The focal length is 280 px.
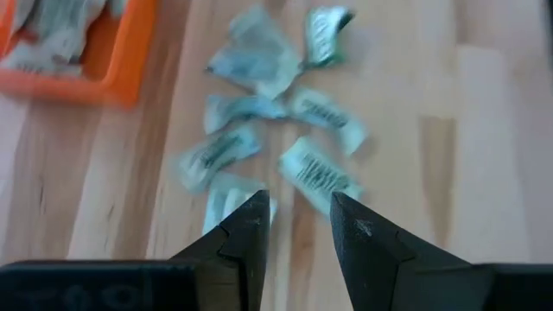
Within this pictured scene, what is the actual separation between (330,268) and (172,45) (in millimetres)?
186

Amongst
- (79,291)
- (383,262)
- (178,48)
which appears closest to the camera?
(79,291)

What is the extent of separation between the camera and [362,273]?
78 millimetres

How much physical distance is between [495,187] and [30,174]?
1.026ft

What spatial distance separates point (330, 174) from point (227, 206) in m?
0.070

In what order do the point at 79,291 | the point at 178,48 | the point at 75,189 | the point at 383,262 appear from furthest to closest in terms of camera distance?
the point at 178,48 > the point at 75,189 > the point at 383,262 > the point at 79,291

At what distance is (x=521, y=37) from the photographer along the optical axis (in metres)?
0.241

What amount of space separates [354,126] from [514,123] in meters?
0.138

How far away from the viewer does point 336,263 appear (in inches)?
7.02

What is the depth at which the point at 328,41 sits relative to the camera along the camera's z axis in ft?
0.658

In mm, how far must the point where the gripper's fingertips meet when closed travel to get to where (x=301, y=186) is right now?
73

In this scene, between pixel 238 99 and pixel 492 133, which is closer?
pixel 238 99

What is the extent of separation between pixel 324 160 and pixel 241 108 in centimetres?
6.5

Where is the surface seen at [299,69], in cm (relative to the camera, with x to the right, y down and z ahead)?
(1.5, -6.4, 20.1)

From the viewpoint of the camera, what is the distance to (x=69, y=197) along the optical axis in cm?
16.7

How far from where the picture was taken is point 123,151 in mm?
177

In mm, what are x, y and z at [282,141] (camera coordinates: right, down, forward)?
(2, -12, 192)

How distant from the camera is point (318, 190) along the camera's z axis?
18.2 centimetres

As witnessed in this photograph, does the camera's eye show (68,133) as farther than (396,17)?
No

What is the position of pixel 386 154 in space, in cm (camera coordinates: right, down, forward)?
(7.7, -0.3, 20.0)

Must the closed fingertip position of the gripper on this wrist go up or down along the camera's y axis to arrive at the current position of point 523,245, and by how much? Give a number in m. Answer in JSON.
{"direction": "down", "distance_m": 0.043}

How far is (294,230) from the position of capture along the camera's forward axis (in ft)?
0.589

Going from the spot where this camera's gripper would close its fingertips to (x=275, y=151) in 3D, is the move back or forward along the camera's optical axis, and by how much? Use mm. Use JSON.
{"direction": "forward", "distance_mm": 80}

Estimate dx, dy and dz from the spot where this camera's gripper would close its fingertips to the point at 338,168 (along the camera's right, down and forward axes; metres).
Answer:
(0.030, -0.012, 0.078)

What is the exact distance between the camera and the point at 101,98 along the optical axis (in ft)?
0.561

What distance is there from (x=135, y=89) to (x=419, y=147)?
202mm
